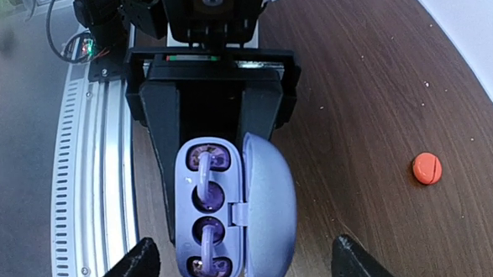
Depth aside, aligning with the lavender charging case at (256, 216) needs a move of 0.4 cm right and 1.5 cm up.
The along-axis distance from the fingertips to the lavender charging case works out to 0.5 cm.
